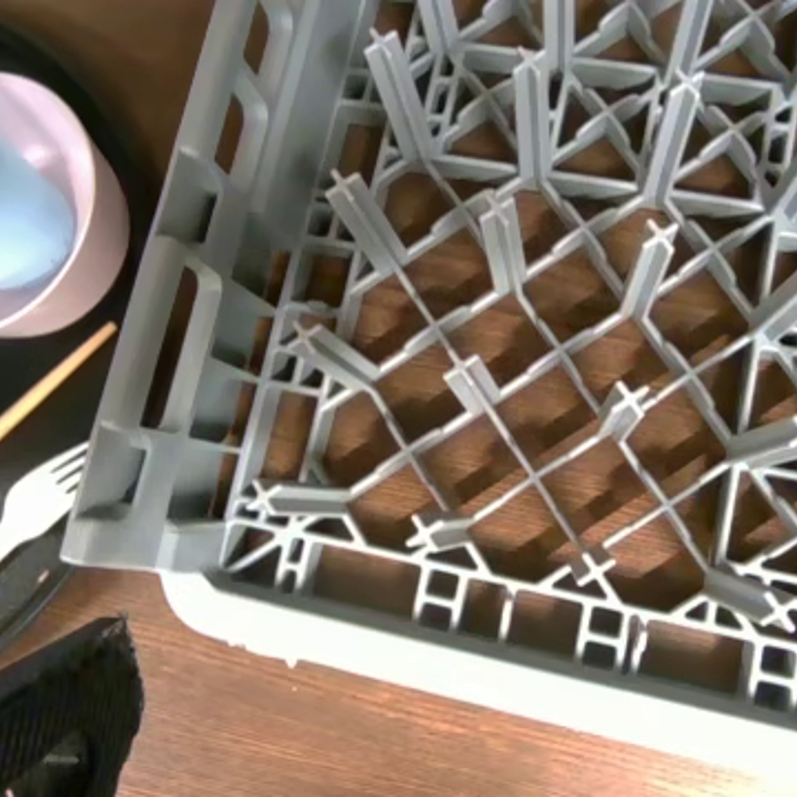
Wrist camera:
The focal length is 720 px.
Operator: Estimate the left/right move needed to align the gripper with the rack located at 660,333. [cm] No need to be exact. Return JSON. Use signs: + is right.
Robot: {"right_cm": 8}
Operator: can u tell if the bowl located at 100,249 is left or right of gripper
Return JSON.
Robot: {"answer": "left"}
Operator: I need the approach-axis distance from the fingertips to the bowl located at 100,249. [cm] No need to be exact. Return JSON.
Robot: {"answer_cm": 26}
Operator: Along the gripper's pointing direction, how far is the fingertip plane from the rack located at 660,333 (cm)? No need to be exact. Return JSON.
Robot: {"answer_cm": 23}
